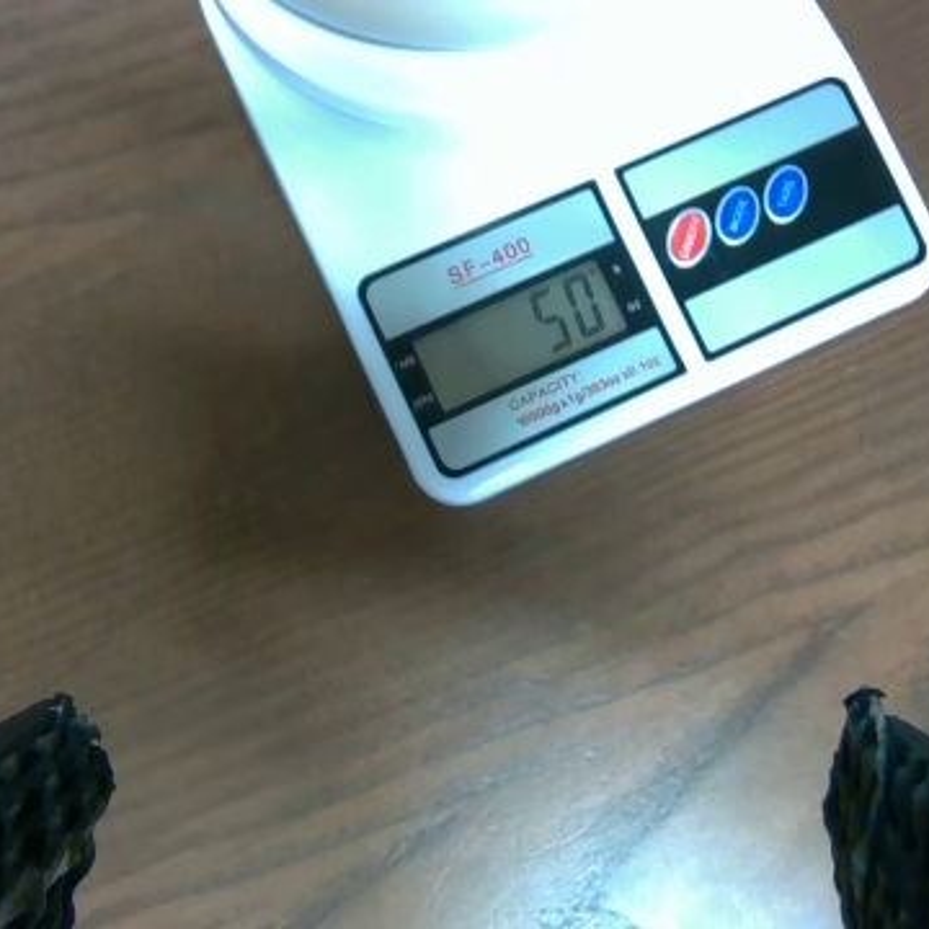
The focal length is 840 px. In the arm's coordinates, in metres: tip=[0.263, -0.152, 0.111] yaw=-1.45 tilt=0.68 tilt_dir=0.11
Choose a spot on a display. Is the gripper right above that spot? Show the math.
Display: at (530, 336)
Going straight down, the gripper lands at: (467, 703)
Offset right in the picture ≈ 0.015 m
Offset up in the picture ≈ 0.090 m
Picture right, in the arm's axes = (cos(yaw), sin(yaw)) = (cos(-1.45), sin(-1.45)) = (0.121, -0.993)
Picture up, in the arm's axes = (-sin(yaw), cos(yaw)) = (0.993, 0.121)
Move = offset right · picture right + offset up · picture up = 0.015 · (0.121, -0.993) + 0.090 · (0.993, 0.121) = (0.091, -0.004) m
Goal = tip + move = (0.263, -0.152) + (0.091, -0.004) = (0.354, -0.156) m
Length of the move = √(0.091² + (-0.004)²) = 0.091 m
Lined up (within 0.02 m)? 0.091 ≥ 0.02, so no
